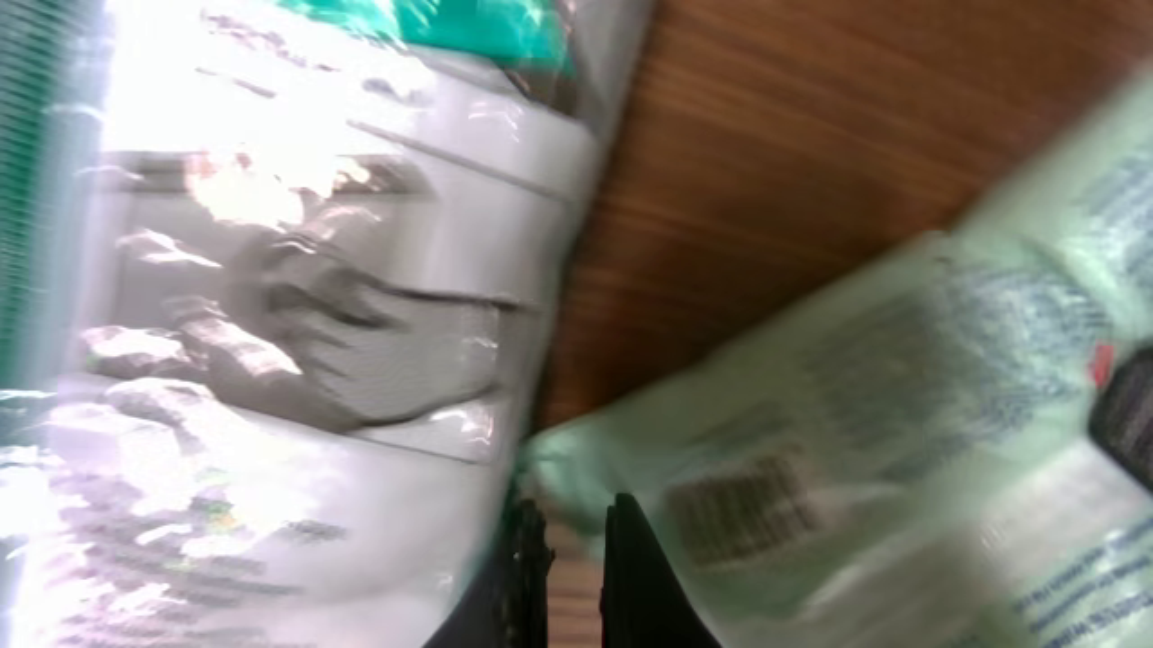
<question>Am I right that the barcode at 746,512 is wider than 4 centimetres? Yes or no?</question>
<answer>No.</answer>
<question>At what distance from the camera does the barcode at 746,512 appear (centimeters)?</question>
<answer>Around 10.3 centimetres.</answer>
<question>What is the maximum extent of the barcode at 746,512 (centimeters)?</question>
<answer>I'd put the barcode at 746,512 at 2.4 centimetres.</answer>
